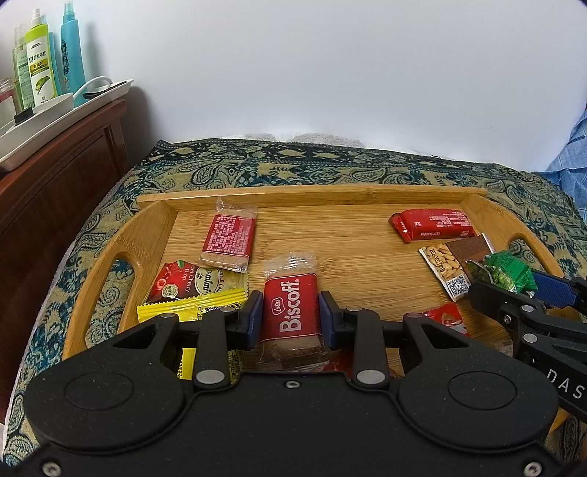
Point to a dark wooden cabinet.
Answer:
[55,176]

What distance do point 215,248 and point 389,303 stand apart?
133 mm

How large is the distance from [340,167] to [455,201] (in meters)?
0.149

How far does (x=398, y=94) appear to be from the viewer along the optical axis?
408mm

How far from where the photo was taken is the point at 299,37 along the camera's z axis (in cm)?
35.5

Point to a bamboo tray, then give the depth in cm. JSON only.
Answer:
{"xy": [312, 195], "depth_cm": 25.4}

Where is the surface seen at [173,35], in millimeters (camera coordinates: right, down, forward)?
(-201, -331, 341)

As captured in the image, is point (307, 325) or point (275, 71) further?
point (275, 71)

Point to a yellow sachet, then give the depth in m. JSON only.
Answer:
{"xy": [191, 308], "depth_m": 0.152}

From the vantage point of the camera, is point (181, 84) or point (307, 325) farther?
point (181, 84)

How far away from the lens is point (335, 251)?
21.5cm

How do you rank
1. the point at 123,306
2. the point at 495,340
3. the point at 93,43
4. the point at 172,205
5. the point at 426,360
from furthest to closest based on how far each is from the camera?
the point at 93,43, the point at 172,205, the point at 123,306, the point at 495,340, the point at 426,360

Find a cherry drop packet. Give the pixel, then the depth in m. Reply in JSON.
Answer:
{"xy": [183, 283], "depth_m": 0.173}

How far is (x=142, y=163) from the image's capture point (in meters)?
0.391

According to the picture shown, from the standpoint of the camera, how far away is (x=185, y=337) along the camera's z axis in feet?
0.298

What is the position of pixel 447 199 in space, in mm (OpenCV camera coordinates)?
(170, -36, 265)

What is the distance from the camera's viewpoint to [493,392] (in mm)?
44

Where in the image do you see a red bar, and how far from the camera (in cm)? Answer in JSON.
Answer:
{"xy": [433, 224], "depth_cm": 21.7}

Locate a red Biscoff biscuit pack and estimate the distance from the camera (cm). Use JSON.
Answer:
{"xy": [292, 310], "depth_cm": 14.2}

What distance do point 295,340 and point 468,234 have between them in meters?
0.195

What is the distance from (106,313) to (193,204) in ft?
0.423

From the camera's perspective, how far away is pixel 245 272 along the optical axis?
191mm

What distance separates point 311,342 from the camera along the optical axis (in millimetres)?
125
